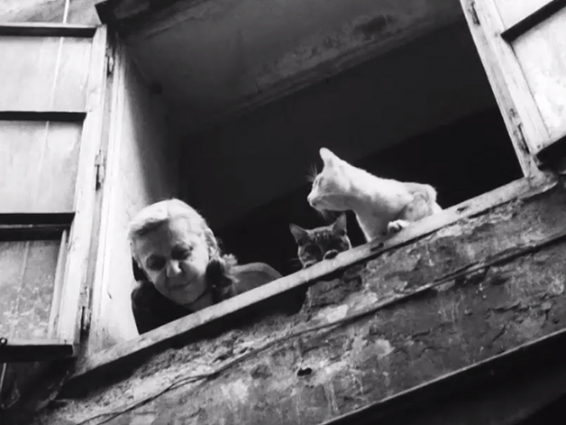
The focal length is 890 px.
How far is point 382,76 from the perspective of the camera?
5.17 metres

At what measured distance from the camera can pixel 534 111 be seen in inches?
128

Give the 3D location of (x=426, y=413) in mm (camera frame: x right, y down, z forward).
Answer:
(418, 584, 2580)

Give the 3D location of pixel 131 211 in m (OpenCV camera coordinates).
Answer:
(-0.70, 0.00, 4.11)

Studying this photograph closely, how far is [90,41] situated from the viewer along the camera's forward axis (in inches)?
179

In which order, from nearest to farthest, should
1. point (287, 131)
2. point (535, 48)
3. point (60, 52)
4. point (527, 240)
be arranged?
1. point (527, 240)
2. point (535, 48)
3. point (60, 52)
4. point (287, 131)

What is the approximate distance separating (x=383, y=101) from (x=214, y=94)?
3.31 ft

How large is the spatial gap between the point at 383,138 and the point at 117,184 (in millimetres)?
1985

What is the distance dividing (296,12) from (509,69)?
168 centimetres

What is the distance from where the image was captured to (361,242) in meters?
5.32

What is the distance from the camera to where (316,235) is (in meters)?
3.67

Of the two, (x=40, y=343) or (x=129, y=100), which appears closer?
(x=40, y=343)

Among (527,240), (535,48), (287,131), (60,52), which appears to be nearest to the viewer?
(527,240)

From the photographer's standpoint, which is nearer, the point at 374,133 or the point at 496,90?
the point at 496,90

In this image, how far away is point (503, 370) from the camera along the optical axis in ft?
8.39

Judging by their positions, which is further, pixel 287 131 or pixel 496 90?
pixel 287 131

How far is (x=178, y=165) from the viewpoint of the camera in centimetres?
518

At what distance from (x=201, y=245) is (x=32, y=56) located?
1.50 metres

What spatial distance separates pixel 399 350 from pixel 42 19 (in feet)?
10.1

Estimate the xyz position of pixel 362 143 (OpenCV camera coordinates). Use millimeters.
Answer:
(489, -420, 5437)

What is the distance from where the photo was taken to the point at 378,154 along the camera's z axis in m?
5.45

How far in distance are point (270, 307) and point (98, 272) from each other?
83 centimetres

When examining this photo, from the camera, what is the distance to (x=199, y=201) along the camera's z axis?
5.40 m
